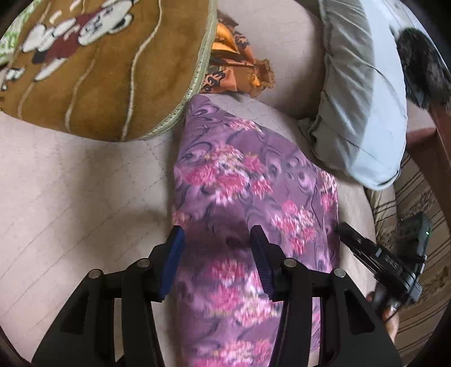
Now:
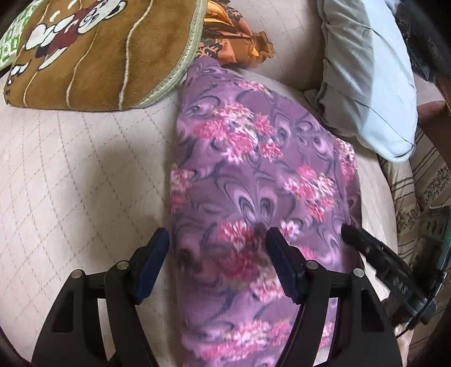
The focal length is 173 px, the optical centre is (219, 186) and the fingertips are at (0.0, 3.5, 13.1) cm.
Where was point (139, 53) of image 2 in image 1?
[145, 83]
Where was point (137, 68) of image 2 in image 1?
[142, 100]
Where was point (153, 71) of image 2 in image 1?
[158, 104]
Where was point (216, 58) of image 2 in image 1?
[216, 89]
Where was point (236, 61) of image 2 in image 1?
[237, 90]
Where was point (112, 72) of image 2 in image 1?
[115, 102]
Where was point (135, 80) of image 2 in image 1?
[139, 113]
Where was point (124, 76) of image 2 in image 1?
[128, 109]
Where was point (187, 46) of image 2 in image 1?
[193, 78]
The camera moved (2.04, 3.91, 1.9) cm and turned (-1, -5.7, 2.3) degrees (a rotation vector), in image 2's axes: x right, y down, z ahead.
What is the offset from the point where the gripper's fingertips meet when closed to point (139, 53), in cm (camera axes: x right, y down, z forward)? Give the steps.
In image 1: (145, 83)
Lens distortion: too large to triangulate
Depth by eye ≈ 13.5 cm
Right of the camera ≈ -9.0 cm
Down from the camera ≈ -14.9 cm
From the fingertips = (right, down, depth) - fingertips = (-9.0, -14.9, 13.5) - (0.0, 3.5, 13.1) = (-9.0, -18.4, 0.4) cm
Is that point where the fingertips would close? no
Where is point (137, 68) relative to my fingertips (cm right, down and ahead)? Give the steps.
In image 1: (142, 100)
Lens distortion: too large to triangulate
Depth by eye ≈ 14.1 cm
Right of the camera ≈ -9.0 cm
Down from the camera ≈ -13.0 cm
From the fingertips = (right, down, depth) - fingertips = (-9.0, -13.0, 14.1) - (0.0, 3.5, 13.1) = (-9.0, -16.5, 1.0) cm
Is that point where the fingertips would close? no
